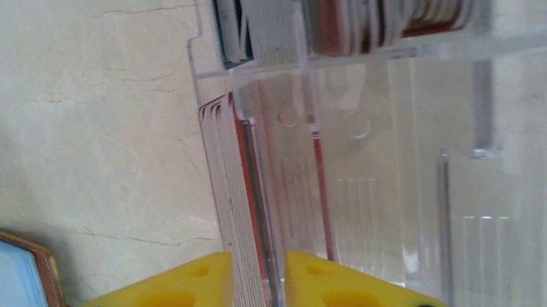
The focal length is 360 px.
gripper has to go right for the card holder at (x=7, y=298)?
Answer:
No.
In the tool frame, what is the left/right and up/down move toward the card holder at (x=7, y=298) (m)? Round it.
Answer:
0.16 left, 0.13 down
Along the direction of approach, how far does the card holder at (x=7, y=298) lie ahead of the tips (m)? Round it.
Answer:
0.09
